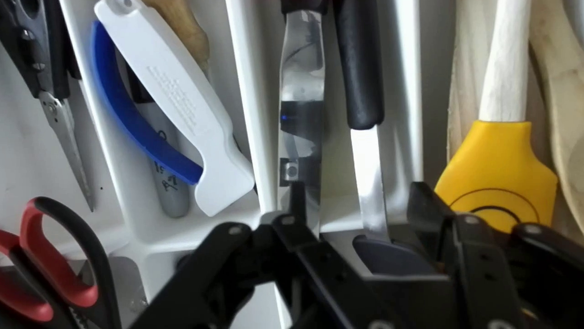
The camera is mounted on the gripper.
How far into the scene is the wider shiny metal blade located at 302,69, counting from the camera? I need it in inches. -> That's 8.1 inches.
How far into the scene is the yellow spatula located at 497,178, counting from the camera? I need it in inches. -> That's 6.6 inches.
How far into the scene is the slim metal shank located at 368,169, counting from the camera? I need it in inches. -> That's 8.1 inches.
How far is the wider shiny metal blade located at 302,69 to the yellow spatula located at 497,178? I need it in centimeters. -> approx 12.3 centimeters
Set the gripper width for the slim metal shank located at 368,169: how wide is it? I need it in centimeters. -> 1.5 centimeters, roughly.
